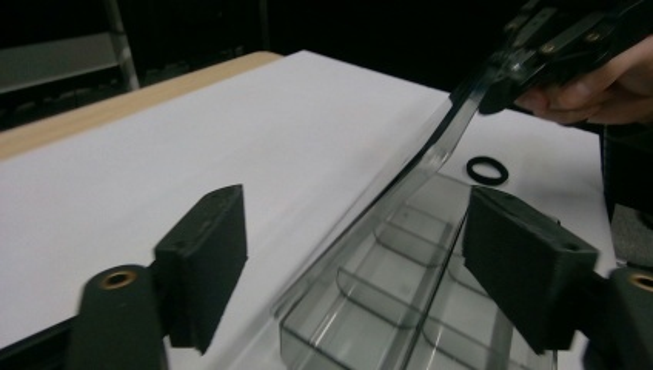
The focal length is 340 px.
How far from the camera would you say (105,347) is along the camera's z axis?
4.9 cm

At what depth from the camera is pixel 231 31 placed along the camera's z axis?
2.306 m

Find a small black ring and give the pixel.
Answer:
(487, 171)

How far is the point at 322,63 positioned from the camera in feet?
1.938

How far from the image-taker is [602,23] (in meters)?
0.198

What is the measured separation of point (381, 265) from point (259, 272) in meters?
0.091

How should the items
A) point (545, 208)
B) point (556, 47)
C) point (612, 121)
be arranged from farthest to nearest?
point (545, 208)
point (612, 121)
point (556, 47)

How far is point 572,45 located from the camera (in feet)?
0.655

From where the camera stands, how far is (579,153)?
424 mm

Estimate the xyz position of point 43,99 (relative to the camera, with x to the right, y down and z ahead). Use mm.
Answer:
(-1391, -422, 1630)

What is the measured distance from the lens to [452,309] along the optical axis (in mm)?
231

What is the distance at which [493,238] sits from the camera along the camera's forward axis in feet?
0.271

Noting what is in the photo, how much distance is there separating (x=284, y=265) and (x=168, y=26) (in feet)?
7.194

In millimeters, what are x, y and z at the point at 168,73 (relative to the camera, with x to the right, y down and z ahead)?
(-987, -699, 2076)

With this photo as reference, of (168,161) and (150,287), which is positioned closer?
(150,287)

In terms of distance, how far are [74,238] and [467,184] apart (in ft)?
1.129

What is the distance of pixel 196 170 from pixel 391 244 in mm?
197

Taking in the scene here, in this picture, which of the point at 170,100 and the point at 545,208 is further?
the point at 170,100
